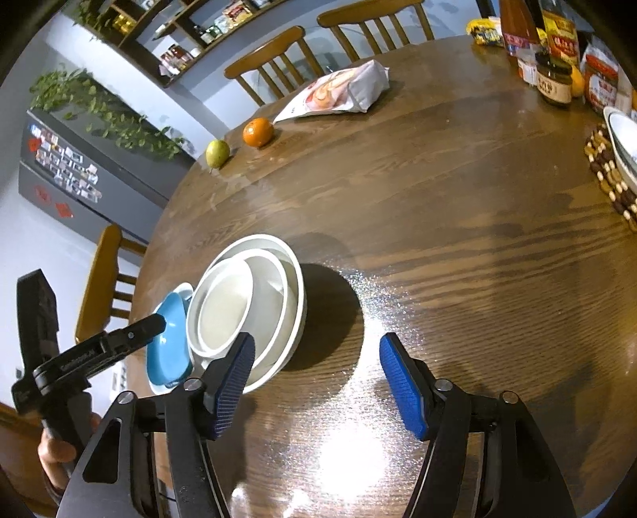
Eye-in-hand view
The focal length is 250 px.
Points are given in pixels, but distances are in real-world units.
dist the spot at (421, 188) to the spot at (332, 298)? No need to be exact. 13 cm
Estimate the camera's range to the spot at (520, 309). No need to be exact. 13 cm
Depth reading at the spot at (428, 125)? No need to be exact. 24 cm
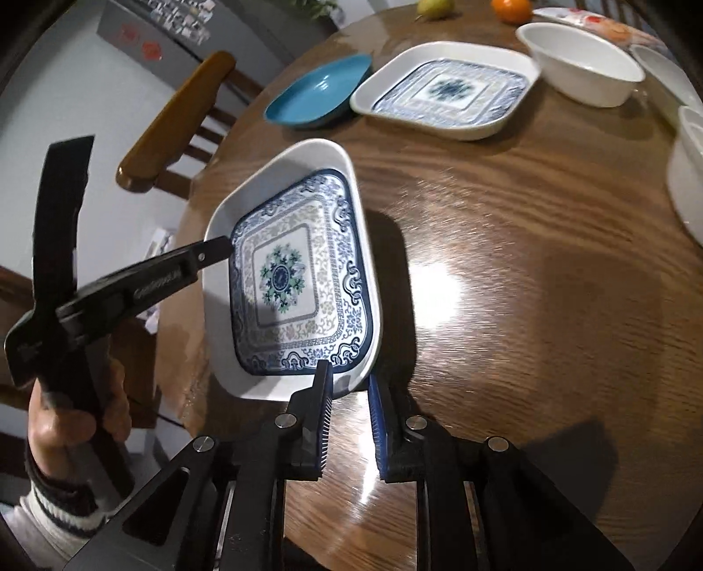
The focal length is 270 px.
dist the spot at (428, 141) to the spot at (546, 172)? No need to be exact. 9 cm
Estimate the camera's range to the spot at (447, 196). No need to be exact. 15 cm
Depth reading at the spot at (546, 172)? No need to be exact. 12 cm
